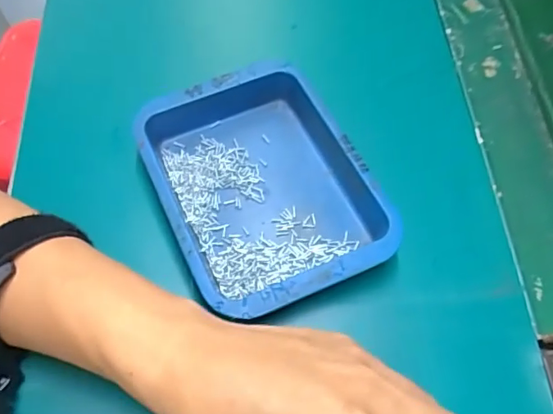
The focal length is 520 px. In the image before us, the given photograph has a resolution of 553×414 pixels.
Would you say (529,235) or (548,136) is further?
(548,136)

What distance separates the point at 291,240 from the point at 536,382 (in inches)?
6.02

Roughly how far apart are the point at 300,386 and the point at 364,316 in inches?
4.21

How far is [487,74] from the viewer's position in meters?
0.388

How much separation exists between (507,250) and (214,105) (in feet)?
0.673

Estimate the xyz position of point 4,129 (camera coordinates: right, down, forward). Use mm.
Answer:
(-359, -101, 677)

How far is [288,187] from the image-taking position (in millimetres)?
329

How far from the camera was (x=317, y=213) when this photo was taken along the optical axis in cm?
32.0

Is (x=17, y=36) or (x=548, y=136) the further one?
(x=17, y=36)

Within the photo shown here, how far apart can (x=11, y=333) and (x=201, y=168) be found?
0.148 m

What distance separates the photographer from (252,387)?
0.197 m

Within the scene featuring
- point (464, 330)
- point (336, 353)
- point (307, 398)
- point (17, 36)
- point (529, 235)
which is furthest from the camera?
point (17, 36)

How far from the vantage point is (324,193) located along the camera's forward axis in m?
0.321

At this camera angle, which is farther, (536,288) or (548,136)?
(548,136)

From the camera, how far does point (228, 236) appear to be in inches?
12.33

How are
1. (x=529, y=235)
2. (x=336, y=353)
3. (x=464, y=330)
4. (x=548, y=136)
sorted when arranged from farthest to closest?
(x=548, y=136)
(x=529, y=235)
(x=464, y=330)
(x=336, y=353)

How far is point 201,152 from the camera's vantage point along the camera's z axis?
34.2cm

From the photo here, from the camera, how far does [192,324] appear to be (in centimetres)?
22.0

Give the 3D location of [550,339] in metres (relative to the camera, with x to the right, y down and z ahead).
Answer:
(0.153, 0.075, 0.297)

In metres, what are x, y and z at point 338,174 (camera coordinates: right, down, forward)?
(0.037, -0.019, 0.323)

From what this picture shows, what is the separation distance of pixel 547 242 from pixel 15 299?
30.1 cm

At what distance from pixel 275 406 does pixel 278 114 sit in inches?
8.53

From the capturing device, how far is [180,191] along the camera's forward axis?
0.321 m
